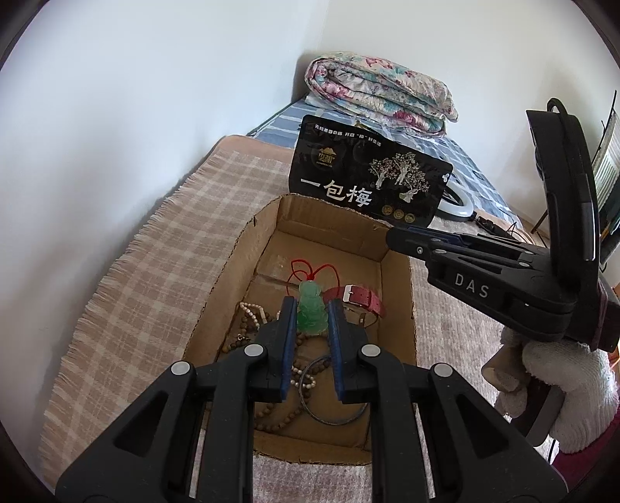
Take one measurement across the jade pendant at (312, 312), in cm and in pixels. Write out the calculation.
Physical size ≈ 3.0 cm
Endpoints: (312, 280), (312, 335)
Apparent size = 335 - 280 = 55 px
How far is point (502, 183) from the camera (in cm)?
145.4
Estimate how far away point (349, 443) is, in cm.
15.6
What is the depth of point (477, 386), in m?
0.207
